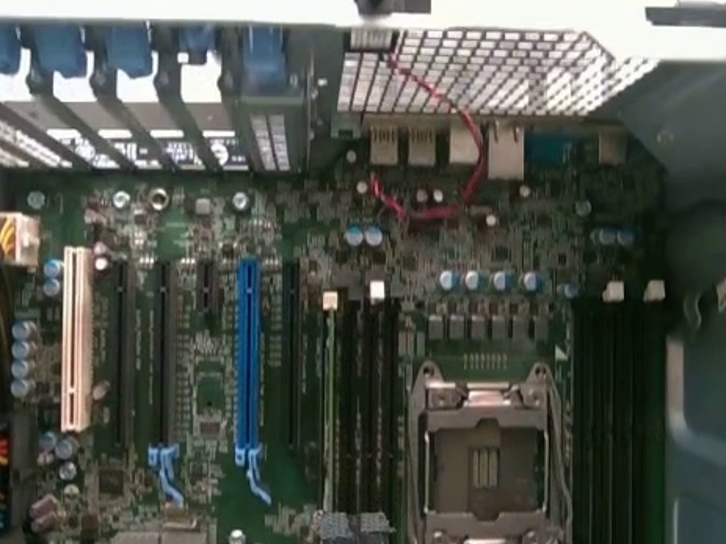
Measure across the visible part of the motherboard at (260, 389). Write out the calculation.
True size ≈ 30.5 cm
Endpoints: (29, 411), (634, 355)
Apparent size = √((634 - 29)² + (411 - 355)²) = 608 px
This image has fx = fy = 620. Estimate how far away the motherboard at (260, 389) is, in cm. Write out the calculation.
Distance = focal length × true size / apparent size = 620 × 30.5 / 608 = 31.1 cm
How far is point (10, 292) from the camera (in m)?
0.301
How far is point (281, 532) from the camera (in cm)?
30.6
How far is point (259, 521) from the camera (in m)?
0.306
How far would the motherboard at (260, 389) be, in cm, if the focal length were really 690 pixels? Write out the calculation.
Distance = focal length × true size / apparent size = 690 × 30.5 / 608 = 34.6 cm
